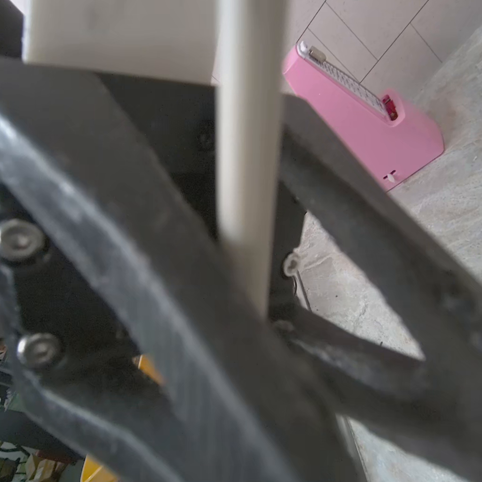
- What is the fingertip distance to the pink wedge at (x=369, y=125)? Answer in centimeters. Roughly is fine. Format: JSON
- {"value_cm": 38}
